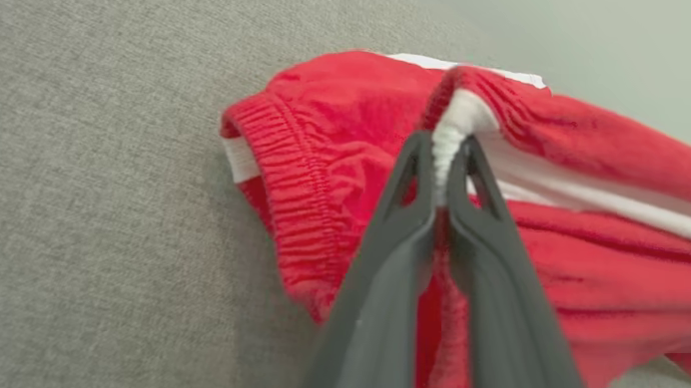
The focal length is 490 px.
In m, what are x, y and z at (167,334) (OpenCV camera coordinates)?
(-0.052, 0.042, 0.164)

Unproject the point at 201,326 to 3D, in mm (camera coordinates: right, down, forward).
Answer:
(-44, 41, 170)

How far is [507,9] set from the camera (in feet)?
2.421

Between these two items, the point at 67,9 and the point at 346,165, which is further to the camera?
the point at 67,9

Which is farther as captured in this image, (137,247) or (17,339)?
(137,247)

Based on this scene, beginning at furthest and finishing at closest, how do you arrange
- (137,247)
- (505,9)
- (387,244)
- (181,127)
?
(505,9)
(181,127)
(137,247)
(387,244)

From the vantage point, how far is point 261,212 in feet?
0.636

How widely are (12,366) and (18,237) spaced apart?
0.115 feet

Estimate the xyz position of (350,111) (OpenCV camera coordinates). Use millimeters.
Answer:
(3, -31, 180)

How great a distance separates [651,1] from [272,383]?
0.832 m

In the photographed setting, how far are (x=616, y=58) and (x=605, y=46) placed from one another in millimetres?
36

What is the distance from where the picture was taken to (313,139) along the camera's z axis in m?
0.175

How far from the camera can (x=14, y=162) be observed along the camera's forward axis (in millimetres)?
164

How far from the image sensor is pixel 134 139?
18.7 centimetres

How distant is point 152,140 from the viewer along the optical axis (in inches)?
7.48

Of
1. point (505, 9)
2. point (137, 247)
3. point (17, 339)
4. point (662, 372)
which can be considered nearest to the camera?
point (17, 339)

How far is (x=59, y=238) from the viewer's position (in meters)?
0.162

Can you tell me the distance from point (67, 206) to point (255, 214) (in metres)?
0.060

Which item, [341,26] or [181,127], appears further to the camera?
[341,26]

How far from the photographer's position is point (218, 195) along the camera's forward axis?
0.192 metres

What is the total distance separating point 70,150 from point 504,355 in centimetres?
16.1

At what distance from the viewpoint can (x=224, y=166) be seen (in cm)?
19.9

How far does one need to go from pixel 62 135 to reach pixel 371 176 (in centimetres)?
10.3
